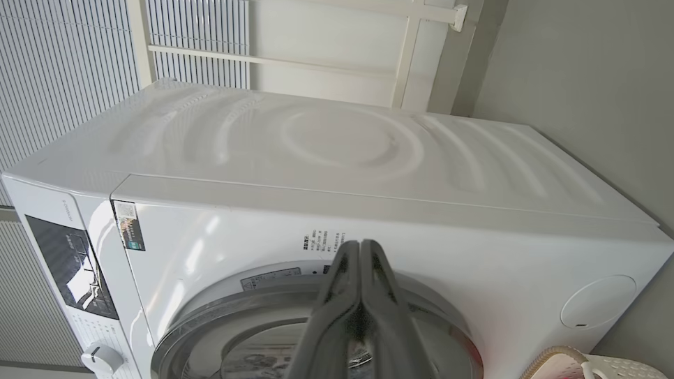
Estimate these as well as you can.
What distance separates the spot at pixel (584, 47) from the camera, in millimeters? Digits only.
630
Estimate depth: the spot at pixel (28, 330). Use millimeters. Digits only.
1897
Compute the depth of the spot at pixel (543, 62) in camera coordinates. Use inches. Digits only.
29.5
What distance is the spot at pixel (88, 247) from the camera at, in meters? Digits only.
0.420
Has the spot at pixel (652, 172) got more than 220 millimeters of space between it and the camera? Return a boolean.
True
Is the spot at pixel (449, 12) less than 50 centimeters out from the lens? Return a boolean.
False
